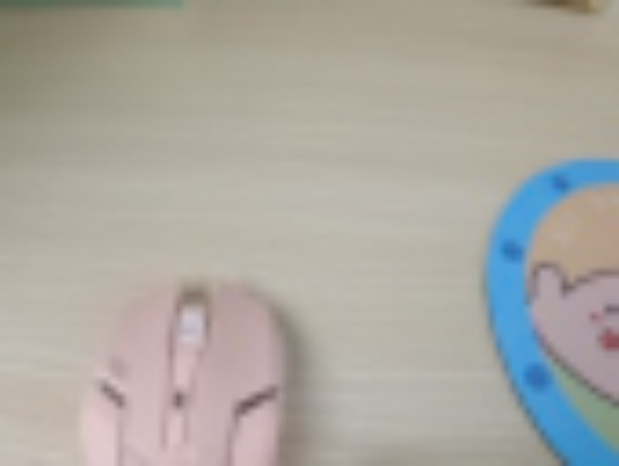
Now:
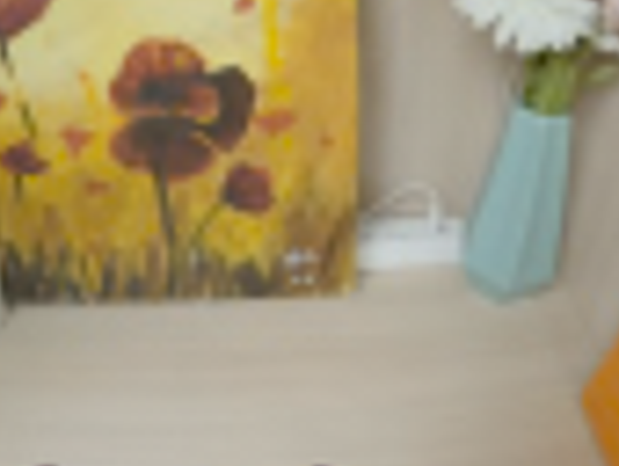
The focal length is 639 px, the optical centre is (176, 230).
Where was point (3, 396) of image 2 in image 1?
[215, 52]
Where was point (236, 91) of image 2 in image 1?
out of view
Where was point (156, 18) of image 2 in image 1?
out of view
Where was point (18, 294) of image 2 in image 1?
out of view
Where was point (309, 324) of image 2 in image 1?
[566, 27]
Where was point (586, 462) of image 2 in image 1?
out of view
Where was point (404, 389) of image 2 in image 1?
out of view
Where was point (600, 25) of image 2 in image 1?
out of view
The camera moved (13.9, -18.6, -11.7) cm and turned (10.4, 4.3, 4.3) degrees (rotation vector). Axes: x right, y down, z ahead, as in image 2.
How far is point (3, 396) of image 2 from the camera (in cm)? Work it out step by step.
Match in image 1: (215, 52)
Lens distortion: too large to triangulate
Depth ≈ 53.0 cm
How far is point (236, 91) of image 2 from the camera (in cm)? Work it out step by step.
Match in image 1: out of view, so can't triangulate
Depth ≈ 50.9 cm
